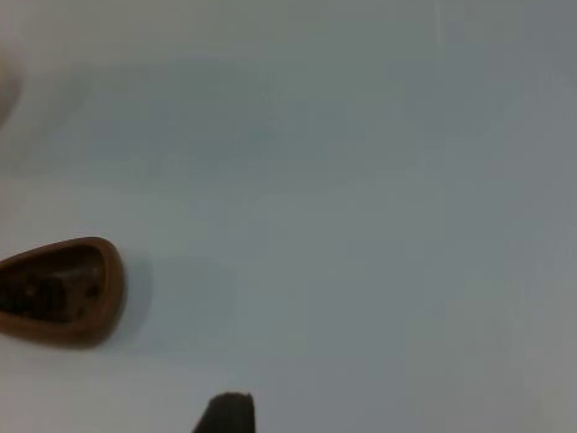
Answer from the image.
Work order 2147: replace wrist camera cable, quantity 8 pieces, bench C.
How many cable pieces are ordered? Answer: 8 pieces
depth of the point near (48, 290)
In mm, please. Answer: 474 millimetres
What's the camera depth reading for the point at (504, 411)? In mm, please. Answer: 414 millimetres
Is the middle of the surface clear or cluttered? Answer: The middle of the surface is clear.
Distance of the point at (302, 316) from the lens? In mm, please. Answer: 463 millimetres
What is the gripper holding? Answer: Nothing that can be seen
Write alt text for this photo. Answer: A brown, hollow object lies at the left of a plain pale surface, with a dark shape at the bottom edge.
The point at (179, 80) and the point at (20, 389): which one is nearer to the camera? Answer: the point at (20, 389)
